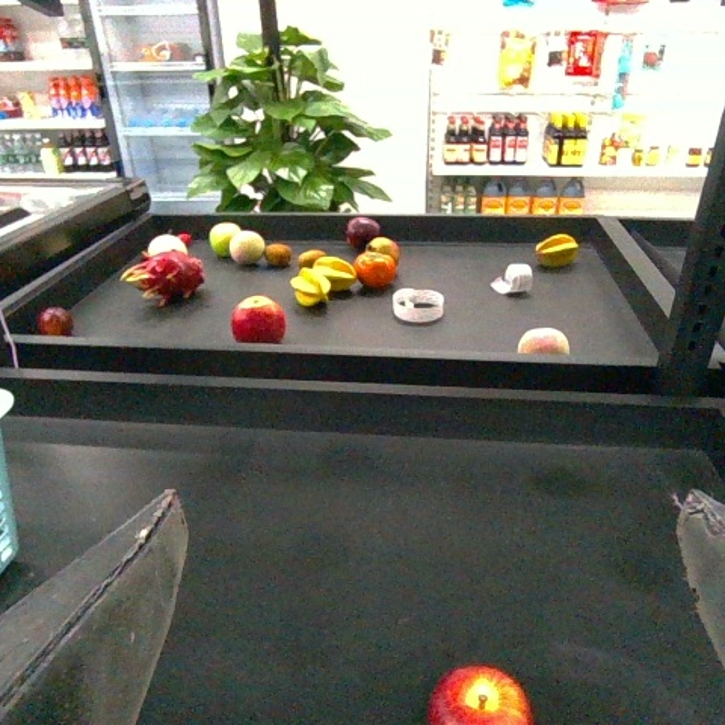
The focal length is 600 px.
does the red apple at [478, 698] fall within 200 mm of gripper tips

No

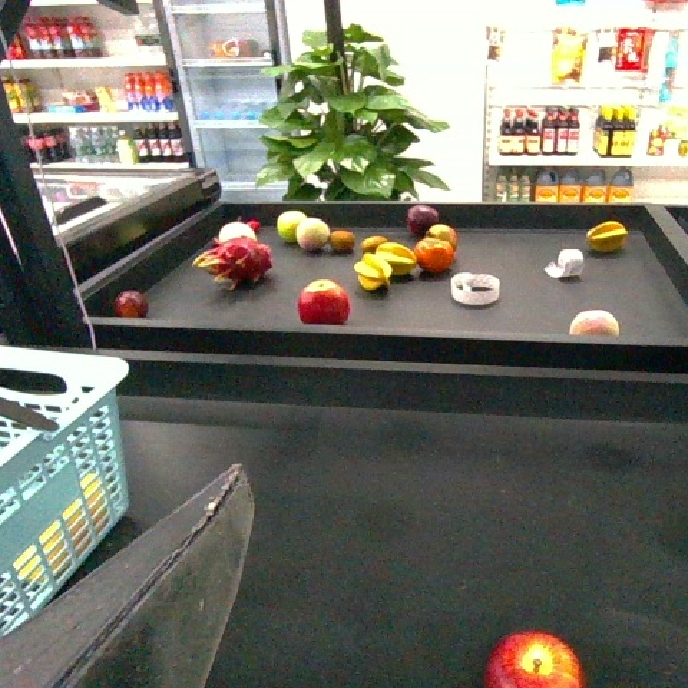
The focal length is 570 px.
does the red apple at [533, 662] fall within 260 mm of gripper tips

No

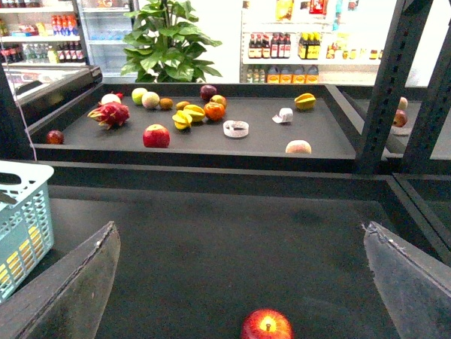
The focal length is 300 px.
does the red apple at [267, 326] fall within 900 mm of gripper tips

Yes

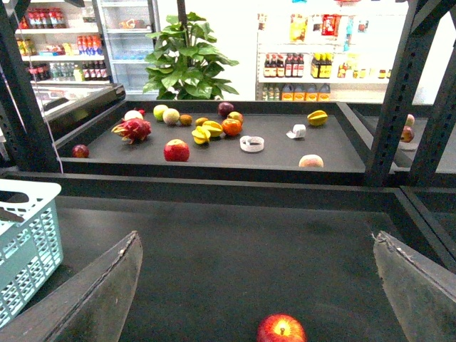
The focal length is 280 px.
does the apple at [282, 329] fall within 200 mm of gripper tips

No

